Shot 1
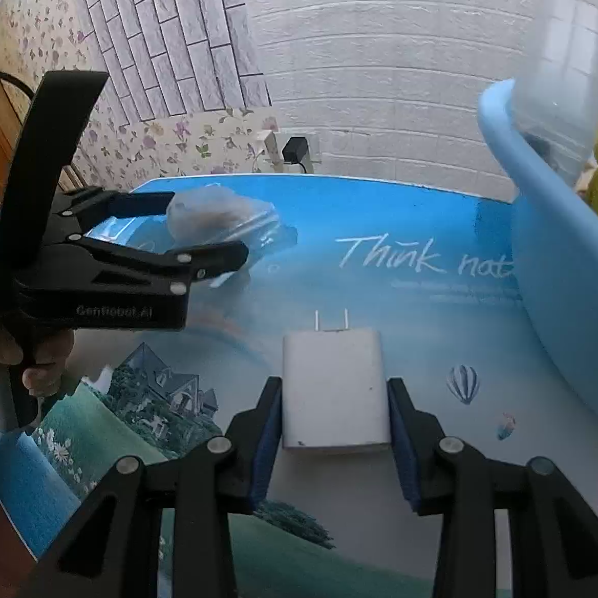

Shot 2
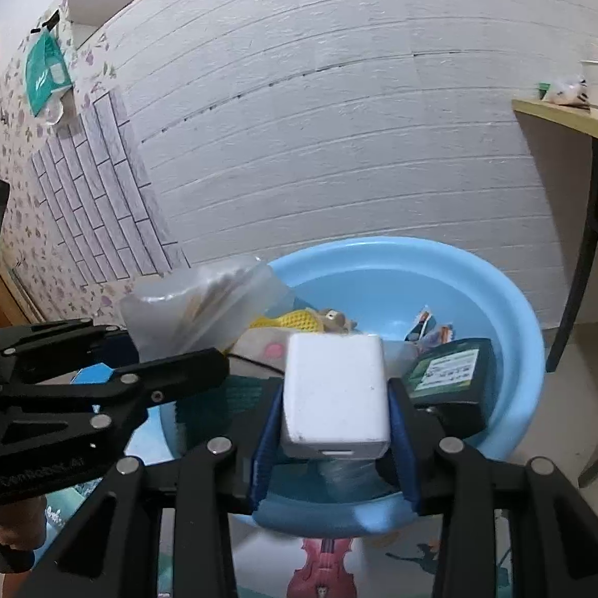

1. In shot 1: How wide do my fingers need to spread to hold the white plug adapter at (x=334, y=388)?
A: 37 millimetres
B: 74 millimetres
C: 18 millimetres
A: 37 millimetres
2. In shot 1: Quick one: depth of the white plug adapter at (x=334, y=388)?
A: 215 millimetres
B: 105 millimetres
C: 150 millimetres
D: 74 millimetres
B: 105 millimetres
